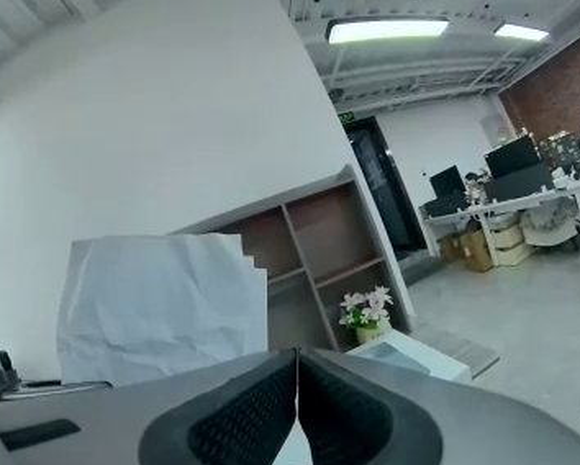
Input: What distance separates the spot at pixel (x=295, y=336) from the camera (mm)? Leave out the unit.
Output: 843
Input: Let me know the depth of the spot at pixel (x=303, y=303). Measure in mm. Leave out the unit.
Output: 856
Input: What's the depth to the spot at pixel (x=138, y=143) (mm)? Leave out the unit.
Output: 851
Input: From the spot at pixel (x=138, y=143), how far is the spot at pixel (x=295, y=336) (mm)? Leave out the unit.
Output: 939
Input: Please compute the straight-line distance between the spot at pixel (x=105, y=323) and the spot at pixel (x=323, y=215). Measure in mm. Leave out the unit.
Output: 752
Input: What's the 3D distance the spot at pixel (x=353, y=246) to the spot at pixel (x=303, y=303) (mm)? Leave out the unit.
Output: 272
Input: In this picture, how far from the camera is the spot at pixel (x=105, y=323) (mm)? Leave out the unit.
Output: 216
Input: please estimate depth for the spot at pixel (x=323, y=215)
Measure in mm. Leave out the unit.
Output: 883
